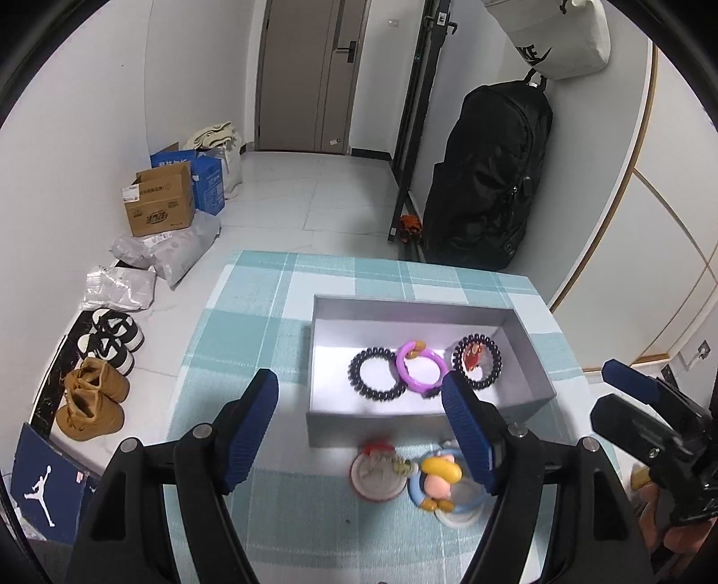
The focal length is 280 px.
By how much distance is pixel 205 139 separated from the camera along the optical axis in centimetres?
99.2

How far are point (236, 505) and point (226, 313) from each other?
18.1cm

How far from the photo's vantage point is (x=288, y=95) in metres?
1.769

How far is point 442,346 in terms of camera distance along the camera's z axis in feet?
0.845

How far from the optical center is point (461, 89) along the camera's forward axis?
725mm

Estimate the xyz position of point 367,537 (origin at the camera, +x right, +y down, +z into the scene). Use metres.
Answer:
(0.006, 0.153, 0.137)

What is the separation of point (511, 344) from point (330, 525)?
0.699 feet

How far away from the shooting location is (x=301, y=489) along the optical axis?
6.17 inches

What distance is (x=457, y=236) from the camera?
0.528 meters

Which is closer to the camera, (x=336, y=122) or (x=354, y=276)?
(x=354, y=276)

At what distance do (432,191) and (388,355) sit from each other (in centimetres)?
51.7

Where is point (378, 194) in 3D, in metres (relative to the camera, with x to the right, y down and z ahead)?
(0.121, -0.687, 1.607)

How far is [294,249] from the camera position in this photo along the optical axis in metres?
1.077

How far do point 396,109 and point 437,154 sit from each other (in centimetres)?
137.2

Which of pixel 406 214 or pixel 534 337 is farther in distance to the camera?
pixel 406 214

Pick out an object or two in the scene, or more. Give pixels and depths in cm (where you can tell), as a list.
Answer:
- grey box (404,310): 22.3 cm
- red charm (476,362): 24.1 cm
- purple ring (421,368)
- worktop (251,315): 26.2 cm
- dark spiral hair tie (375,373)

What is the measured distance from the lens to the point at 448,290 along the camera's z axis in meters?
0.338

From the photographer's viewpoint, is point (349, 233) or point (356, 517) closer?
point (356, 517)
